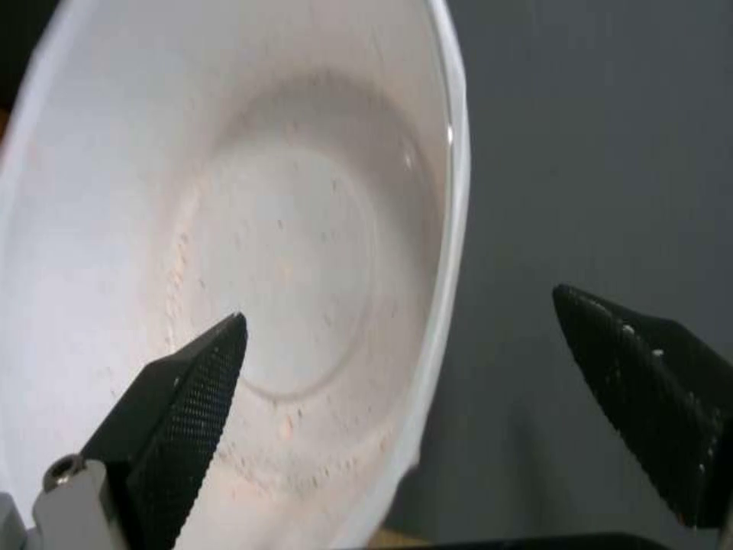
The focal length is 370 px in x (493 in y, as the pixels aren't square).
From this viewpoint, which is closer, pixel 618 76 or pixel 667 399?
pixel 667 399

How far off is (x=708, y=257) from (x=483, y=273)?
0.338ft

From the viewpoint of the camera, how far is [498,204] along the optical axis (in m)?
0.216

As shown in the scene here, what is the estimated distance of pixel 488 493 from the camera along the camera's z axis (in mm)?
215

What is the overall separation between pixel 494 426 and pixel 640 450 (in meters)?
0.137

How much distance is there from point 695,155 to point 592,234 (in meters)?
0.052

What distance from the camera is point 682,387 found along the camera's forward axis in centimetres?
7.1

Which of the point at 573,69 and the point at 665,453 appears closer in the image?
the point at 665,453

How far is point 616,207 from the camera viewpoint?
0.192 m

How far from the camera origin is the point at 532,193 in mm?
209

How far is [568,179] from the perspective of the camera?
20.2 centimetres

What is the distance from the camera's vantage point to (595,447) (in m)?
0.196

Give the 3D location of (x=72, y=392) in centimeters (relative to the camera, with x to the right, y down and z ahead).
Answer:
(-15.5, 4.6, 19.6)

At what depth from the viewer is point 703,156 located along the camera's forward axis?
179 millimetres

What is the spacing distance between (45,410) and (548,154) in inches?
11.07

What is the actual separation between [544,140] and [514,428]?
0.399ft

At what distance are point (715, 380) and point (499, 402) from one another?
0.479 ft

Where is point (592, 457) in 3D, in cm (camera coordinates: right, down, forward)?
(11.9, 7.2, 19.6)

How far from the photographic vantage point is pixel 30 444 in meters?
0.182

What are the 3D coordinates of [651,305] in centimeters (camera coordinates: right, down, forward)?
(14.1, 1.1, 18.4)
